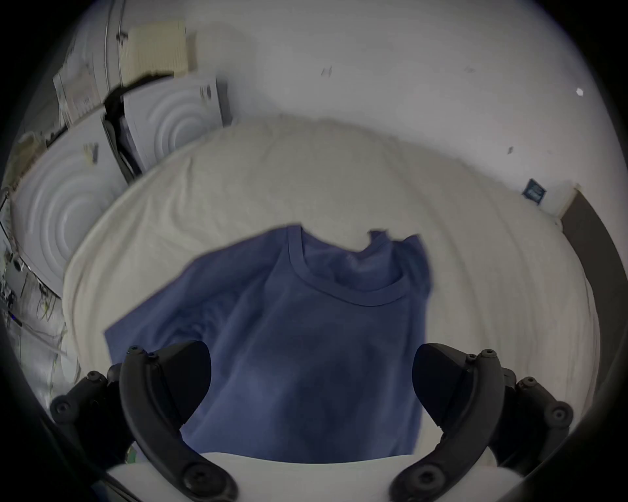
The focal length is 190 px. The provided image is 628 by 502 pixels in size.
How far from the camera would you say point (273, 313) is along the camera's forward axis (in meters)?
0.178

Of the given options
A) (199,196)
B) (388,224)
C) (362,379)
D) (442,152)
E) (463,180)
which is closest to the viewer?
(362,379)

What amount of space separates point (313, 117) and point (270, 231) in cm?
87.2

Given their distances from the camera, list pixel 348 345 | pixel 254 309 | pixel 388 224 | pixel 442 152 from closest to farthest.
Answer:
pixel 348 345
pixel 254 309
pixel 388 224
pixel 442 152

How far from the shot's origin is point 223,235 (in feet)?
0.839

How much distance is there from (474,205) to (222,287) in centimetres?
56.8

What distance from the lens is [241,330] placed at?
0.163m

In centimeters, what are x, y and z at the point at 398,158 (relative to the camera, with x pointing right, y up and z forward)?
(24.9, 27.7, 46.7)

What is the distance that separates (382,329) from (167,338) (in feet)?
0.742

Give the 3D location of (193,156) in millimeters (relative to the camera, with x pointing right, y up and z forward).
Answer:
(-378, 300, 454)

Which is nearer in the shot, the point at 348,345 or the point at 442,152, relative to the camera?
the point at 348,345

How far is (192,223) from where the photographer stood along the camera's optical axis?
0.271 metres

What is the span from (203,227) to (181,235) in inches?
1.63

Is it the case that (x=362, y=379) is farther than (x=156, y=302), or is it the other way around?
(x=156, y=302)

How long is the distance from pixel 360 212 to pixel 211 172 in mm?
357

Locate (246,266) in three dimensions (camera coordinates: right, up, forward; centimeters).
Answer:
(-8.3, -1.8, 21.7)

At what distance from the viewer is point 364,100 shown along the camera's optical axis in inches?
26.07

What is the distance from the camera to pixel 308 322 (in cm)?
17.1

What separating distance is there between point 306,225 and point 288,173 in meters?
0.162

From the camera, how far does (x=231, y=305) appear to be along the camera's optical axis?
0.186 metres

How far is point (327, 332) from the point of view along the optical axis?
163 mm

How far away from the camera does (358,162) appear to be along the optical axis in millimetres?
413
